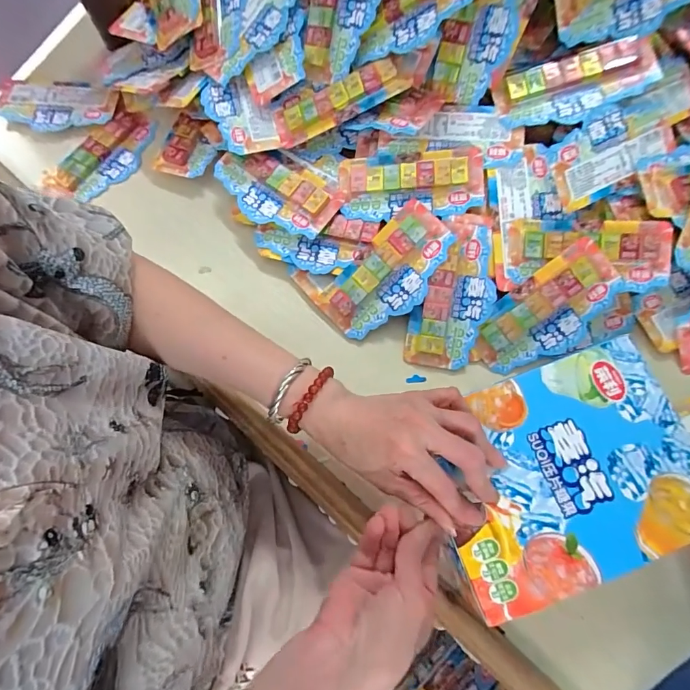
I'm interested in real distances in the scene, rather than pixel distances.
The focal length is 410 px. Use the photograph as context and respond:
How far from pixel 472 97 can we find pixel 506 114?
40 millimetres

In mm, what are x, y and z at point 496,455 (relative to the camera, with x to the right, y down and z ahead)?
(113, 83, 308)

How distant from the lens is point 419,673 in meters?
0.52

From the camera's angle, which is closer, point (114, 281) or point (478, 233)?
point (114, 281)

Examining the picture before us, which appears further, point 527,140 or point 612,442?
point 527,140

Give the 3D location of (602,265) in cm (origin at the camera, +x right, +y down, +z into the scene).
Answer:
(24.4, -7.5, 38.9)

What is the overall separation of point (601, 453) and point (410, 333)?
193mm

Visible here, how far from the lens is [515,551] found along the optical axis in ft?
0.96

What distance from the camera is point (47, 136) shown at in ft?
1.65

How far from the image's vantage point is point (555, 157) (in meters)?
0.38

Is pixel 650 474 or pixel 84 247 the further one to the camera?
pixel 650 474

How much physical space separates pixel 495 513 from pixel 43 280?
34.4cm

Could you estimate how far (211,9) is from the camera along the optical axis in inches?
17.90

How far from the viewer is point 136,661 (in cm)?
22.6

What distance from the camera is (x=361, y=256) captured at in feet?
1.39

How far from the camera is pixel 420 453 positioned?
276 millimetres

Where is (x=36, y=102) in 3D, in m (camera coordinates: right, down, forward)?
(-0.389, -0.306, 0.519)

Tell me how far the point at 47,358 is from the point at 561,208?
1.442ft

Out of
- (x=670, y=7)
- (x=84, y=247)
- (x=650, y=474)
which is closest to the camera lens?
(x=84, y=247)

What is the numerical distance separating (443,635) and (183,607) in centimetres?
44.4

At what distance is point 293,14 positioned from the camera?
0.42 metres

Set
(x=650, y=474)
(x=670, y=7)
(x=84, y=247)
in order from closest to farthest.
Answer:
(x=84, y=247), (x=650, y=474), (x=670, y=7)

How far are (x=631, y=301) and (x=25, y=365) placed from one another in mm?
505
